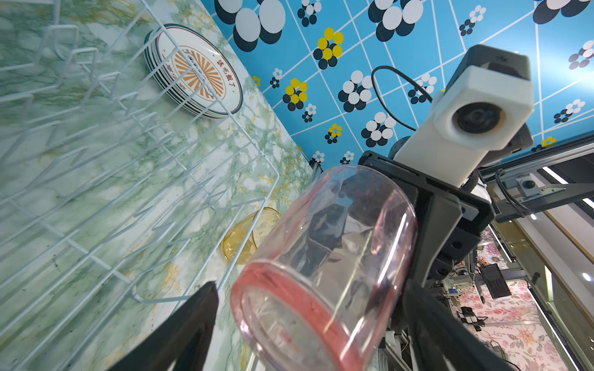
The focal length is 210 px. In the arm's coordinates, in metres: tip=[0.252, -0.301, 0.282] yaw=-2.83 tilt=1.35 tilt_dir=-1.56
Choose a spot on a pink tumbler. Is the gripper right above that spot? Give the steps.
Pink tumbler: at (316, 290)
Going straight down, the gripper lands at: (308, 292)
Gap right in the picture ≈ -0.012 m, ignoring height (the point only appears right of the landing spot because of the viewpoint)
Gap up in the picture ≈ -0.004 m
Picture right, in the arm's axes = (cos(yaw), sin(yaw)) = (cos(-2.83), sin(-2.83)) = (-0.952, -0.307)
Picture up, in the arm's axes = (-sin(yaw), cos(yaw)) = (0.307, -0.952)
Move = gap right × picture right + gap up × picture up = -0.012 × (-0.952, -0.307) + (-0.004) × (0.307, -0.952) = (0.010, 0.007) m
Goal = tip + move = (0.252, -0.301) + (0.010, 0.007) = (0.262, -0.294) m
Length of the move = √(0.010² + 0.007²) = 0.012 m
Lined up (within 0.02 m)? 0.012 < 0.02, so yes
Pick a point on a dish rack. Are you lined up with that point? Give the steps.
Dish rack: at (131, 181)
Going straight down, the gripper lands at: (308, 292)
Gap right in the picture ≈ -0.053 m
Gap up in the picture ≈ 0.157 m
Picture right, in the arm's axes = (cos(yaw), sin(yaw)) = (cos(-2.83), sin(-2.83)) = (-0.952, -0.307)
Picture up, in the arm's axes = (-sin(yaw), cos(yaw)) = (0.307, -0.952)
Move = gap right × picture right + gap up × picture up = -0.053 × (-0.952, -0.307) + 0.157 × (0.307, -0.952) = (0.099, -0.133) m
Goal = tip + move = (0.252, -0.301) + (0.099, -0.133) = (0.351, -0.434) m
Length of the move = √(0.099² + (-0.133)²) = 0.166 m
Lined up (within 0.02 m)? 0.166 ≥ 0.02, so no
